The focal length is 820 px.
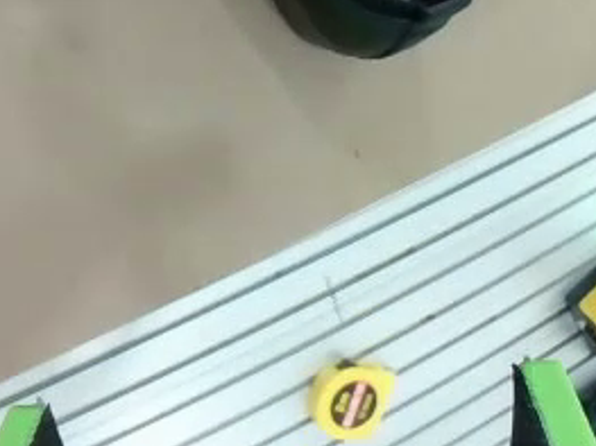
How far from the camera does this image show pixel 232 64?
0.420 metres

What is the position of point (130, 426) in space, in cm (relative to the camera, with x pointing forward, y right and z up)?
(43.0, -9.0, -11.1)

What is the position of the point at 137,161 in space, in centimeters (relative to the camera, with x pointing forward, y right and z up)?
(40.9, -8.1, 3.0)

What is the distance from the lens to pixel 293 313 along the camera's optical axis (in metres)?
0.459

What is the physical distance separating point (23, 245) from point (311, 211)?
154 millimetres

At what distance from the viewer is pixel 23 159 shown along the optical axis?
0.387 m

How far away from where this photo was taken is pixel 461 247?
0.639 meters

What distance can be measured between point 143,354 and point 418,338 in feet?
0.925

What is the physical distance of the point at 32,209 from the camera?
391mm

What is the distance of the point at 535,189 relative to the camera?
0.669 meters

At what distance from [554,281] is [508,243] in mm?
63

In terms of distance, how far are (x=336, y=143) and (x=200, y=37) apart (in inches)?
3.74

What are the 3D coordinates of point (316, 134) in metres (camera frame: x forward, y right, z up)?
(0.443, 0.010, 0.048)

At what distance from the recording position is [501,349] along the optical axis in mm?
675

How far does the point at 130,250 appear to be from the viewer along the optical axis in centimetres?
41.3

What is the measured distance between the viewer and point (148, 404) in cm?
43.1
